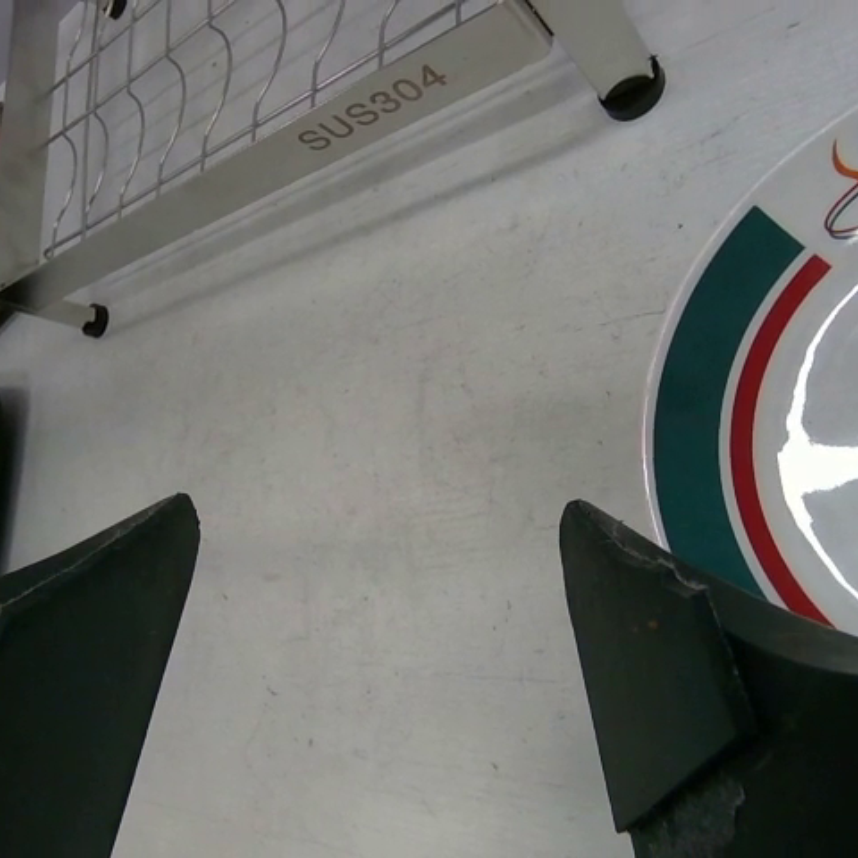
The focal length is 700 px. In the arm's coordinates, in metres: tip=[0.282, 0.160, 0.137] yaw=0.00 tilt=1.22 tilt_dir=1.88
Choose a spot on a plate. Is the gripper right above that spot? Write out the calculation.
Plate: pixel (812, 419)
Where the gripper would land: (611, 548)
Error right in the image ≈ 0.067 m
Error up in the image ≈ 0.035 m
Image right, in the arm's axes = (cos(yaw), sin(yaw)) = (cos(0.00), sin(0.00)) = (1.000, 0.000)
Image up, in the arm's axes = (-sin(yaw), cos(yaw)) = (0.000, 1.000)
Move = error right × image right + error up × image up = 0.067 × (1.000, 0.000) + 0.035 × (0.000, 1.000) = (0.067, 0.035) m
Target = tip + move = (0.282, 0.160) + (0.067, 0.035) = (0.349, 0.195) m
Length of the move = √(0.067² + 0.035²) = 0.076 m
Lined up (within 0.02 m)? 0.076 ≥ 0.02, so no
